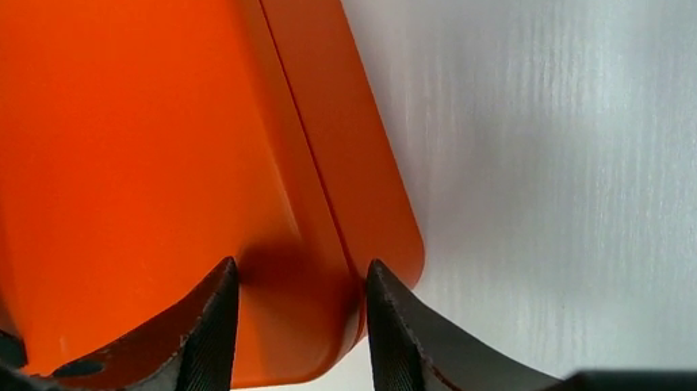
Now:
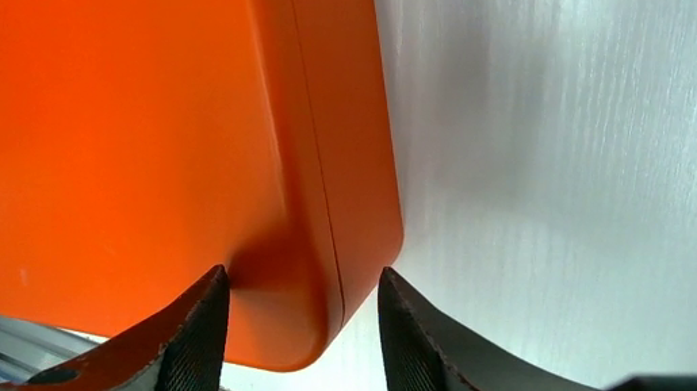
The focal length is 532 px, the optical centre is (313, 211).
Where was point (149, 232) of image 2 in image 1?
[141, 243]
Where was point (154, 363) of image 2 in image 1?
on the gripper
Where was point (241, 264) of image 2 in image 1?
moved
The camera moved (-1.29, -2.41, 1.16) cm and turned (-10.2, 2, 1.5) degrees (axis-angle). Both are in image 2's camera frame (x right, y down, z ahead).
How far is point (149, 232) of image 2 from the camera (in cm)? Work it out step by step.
In image 1: (141, 243)
Lens distortion: small
Corrected for the turn = (141, 243) rotated by (10.2, -2, -1.5) degrees = (119, 153)
Disparity in y = 153 - 232 = -79 px
Pixels from centre = 153 - 211 = -58 px
Depth = (focal length * move down - pixels from centre * move ahead) / disparity = (532 * (-2.41) - (-58) * 1.16) / (-79) = (-1282.12 - (-67.28)) / (-79) = -1214.84 / (-79) = 15.4 cm
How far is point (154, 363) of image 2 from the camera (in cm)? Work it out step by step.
In image 1: it moves with the camera, so can't triangulate
Depth ~ 7.9 cm
